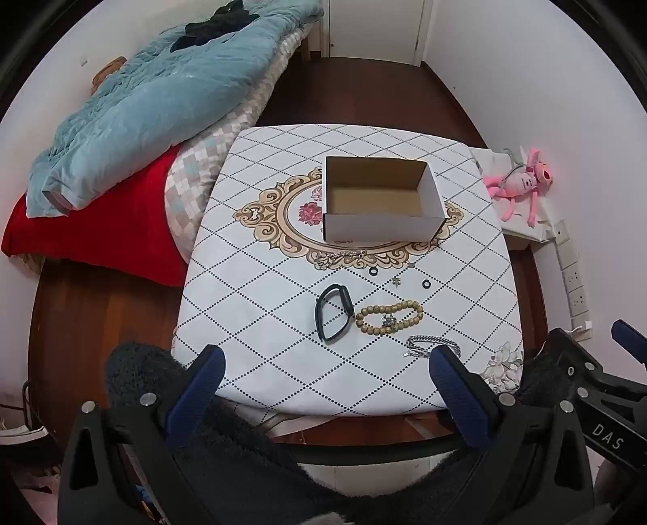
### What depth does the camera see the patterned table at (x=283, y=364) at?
31.4 cm

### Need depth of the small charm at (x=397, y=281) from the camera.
35.5 cm

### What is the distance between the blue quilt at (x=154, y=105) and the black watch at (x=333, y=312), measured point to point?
54.9 cm

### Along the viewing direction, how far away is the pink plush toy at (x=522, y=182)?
67.1 cm

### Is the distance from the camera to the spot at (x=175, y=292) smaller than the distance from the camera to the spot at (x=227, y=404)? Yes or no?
No

